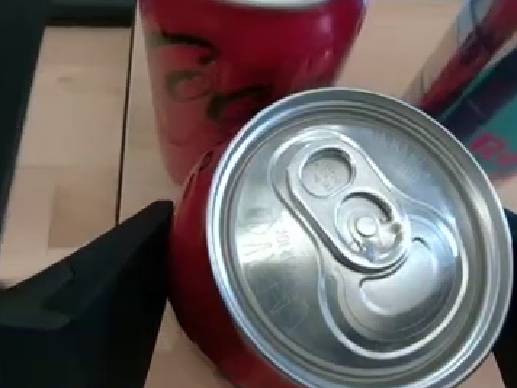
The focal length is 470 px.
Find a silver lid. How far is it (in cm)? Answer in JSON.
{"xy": [359, 228], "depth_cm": 7.6}
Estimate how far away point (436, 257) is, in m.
0.077
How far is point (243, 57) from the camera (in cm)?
11.3
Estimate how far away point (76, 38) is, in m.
0.296
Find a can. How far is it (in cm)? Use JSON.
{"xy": [251, 0], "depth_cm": 10.4}
